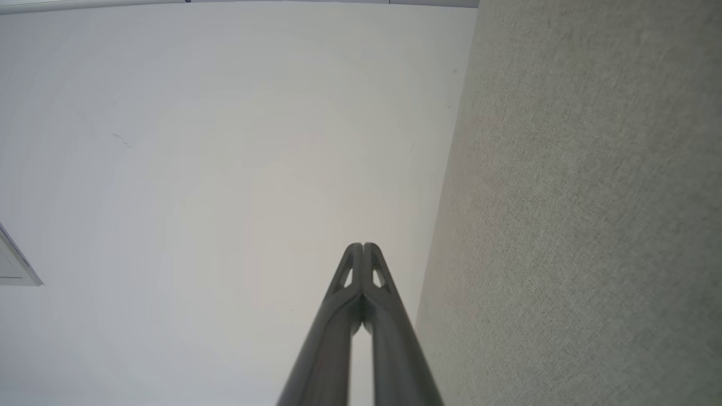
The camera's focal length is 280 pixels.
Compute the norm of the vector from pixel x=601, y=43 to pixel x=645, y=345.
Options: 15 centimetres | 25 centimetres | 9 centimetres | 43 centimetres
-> 15 centimetres
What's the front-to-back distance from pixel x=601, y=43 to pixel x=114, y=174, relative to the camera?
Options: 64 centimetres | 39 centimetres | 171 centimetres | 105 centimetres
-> 39 centimetres
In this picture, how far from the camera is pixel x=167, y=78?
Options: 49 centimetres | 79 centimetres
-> 49 centimetres
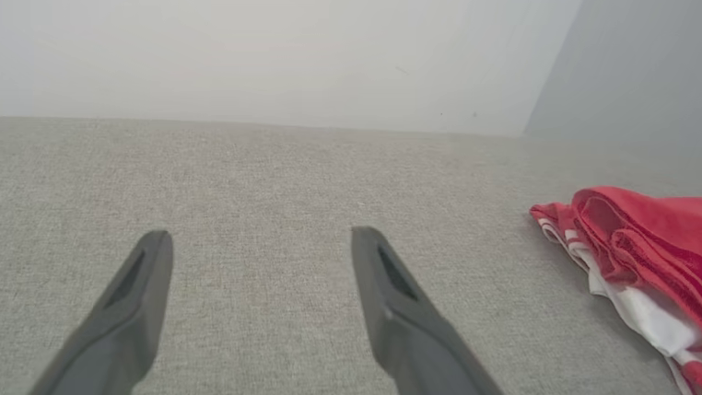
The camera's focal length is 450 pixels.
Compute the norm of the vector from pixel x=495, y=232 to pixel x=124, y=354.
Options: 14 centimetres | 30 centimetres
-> 30 centimetres
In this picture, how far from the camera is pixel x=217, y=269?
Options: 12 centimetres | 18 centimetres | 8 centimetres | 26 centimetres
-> 26 centimetres
